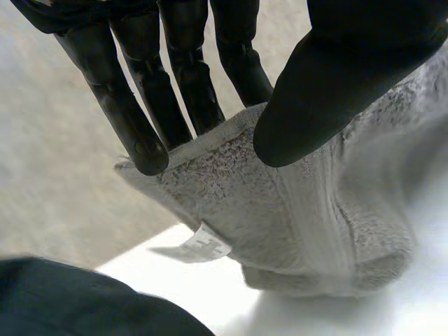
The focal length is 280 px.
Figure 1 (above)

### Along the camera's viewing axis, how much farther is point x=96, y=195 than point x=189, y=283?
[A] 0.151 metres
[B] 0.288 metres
[A] 0.151 metres

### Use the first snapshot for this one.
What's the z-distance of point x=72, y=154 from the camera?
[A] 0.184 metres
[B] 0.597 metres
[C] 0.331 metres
[B] 0.597 metres

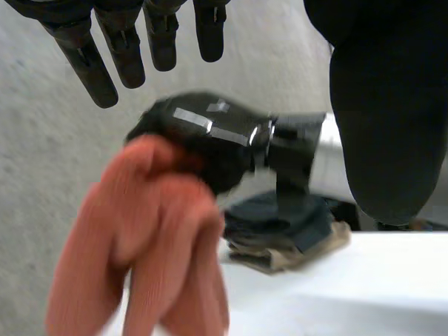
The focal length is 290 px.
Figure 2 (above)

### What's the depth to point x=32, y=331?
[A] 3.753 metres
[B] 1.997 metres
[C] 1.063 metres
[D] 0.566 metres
[D] 0.566 metres

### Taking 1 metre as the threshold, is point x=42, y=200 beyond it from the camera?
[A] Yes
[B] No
[B] No

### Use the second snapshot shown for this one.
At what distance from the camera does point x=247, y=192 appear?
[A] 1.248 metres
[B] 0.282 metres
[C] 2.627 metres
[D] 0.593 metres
[A] 1.248 metres

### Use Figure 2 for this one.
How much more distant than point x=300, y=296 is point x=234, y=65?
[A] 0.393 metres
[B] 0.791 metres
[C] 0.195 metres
[B] 0.791 metres

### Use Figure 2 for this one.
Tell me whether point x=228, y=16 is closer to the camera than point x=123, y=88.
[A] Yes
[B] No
[B] No

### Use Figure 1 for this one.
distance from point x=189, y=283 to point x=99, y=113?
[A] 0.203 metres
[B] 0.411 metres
[B] 0.411 metres

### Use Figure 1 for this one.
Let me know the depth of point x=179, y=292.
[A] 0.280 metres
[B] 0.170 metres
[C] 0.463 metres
[C] 0.463 metres

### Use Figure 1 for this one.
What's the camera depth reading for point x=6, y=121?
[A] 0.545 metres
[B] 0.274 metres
[A] 0.545 metres

